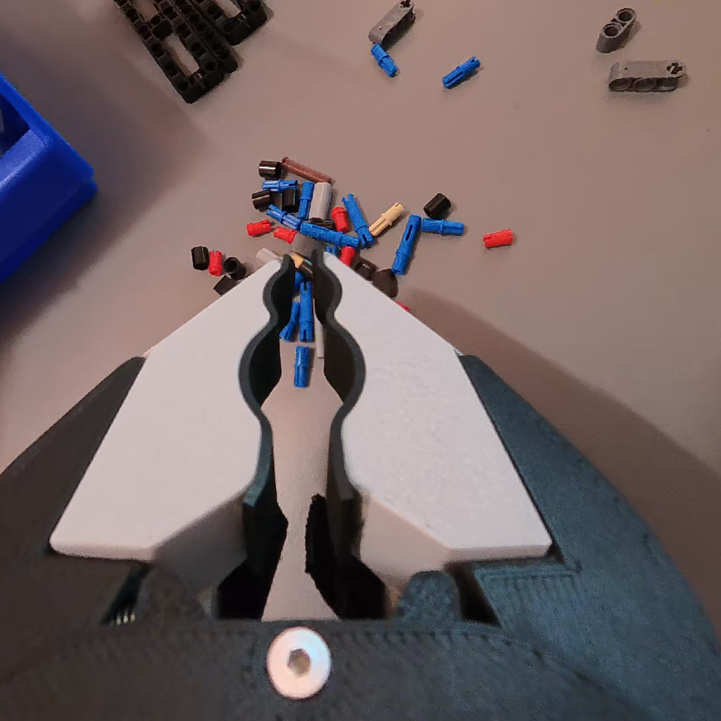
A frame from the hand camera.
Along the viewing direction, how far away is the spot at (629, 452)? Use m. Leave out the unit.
0.176
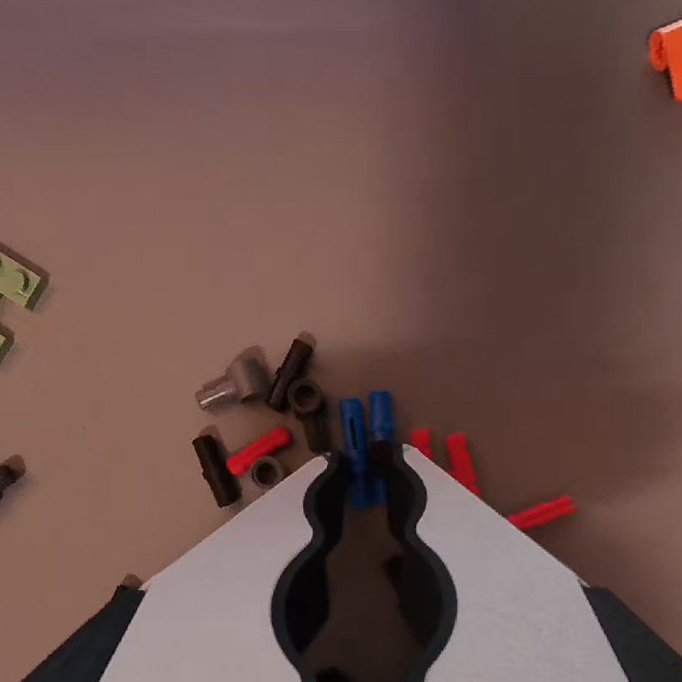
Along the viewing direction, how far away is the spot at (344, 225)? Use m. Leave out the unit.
0.167
